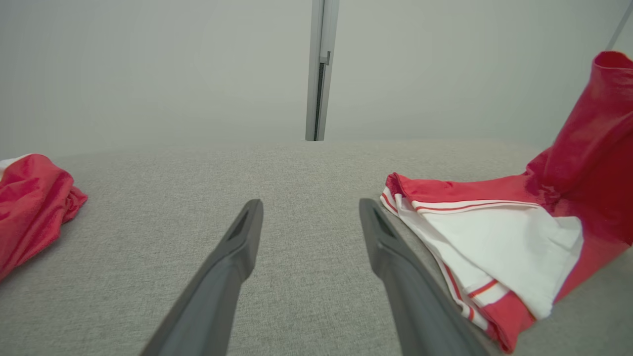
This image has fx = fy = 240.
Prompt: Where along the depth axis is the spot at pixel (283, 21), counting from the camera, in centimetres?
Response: 59.7 centimeters or so.

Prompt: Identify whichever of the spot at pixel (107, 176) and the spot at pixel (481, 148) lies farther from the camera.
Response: The spot at pixel (481, 148) is deeper.

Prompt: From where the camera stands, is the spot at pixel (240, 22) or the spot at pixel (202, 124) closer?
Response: The closer one is the spot at pixel (240, 22).

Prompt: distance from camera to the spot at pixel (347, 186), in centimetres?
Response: 31.4 centimeters, roughly.

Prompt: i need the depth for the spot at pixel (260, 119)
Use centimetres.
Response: 72.1 centimeters, roughly.

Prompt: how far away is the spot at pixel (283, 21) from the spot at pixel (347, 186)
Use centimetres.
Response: They're about 52.0 centimeters apart.

